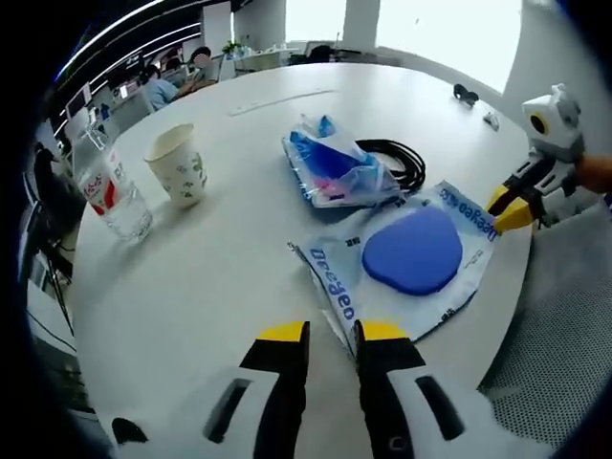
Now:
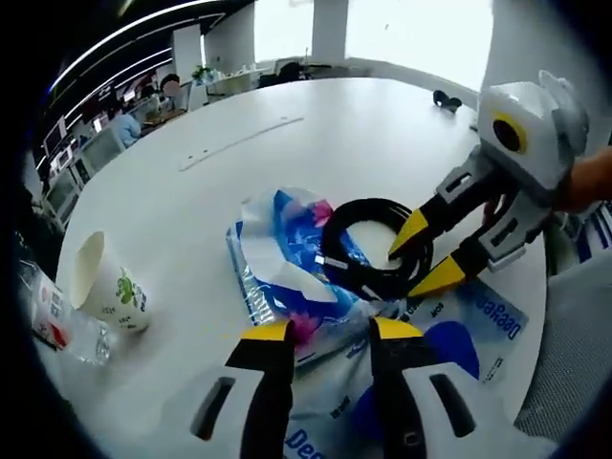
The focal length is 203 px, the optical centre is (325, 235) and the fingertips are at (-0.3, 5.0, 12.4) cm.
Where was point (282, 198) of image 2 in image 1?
[326, 122]
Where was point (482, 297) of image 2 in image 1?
[462, 204]
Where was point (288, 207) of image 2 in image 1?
[329, 128]
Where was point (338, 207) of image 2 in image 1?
[364, 140]
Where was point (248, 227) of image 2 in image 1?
[301, 133]
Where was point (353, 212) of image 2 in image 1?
[376, 146]
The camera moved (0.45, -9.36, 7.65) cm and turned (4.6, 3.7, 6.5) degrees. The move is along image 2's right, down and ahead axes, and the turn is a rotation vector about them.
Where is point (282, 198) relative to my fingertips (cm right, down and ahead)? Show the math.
Match in image 1: (326, 122)
Lens distortion: too large to triangulate
Depth by eye ≈ 16.8 cm
Right of the camera ≈ -3.7 cm
Down from the camera ≈ -3.2 cm
From the fingertips = (right, down, depth) - fingertips = (-3.7, -3.2, 16.8) - (-0.3, 5.0, 12.4) = (-3.4, -8.2, 4.4) cm
Between the fingers? no
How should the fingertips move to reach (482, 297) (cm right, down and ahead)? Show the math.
Match in image 1: (462, 204)
Lens distortion: too large to triangulate
Depth by eye ≈ 13.6 cm
Right of the camera ≈ 14.1 cm
Down from the camera ≈ 5.6 cm
From the fingertips = (right, down, depth) - fingertips = (14.1, 5.6, 13.6) - (-0.3, 5.0, 12.4) = (14.4, 0.6, 1.2) cm
Between the fingers? no
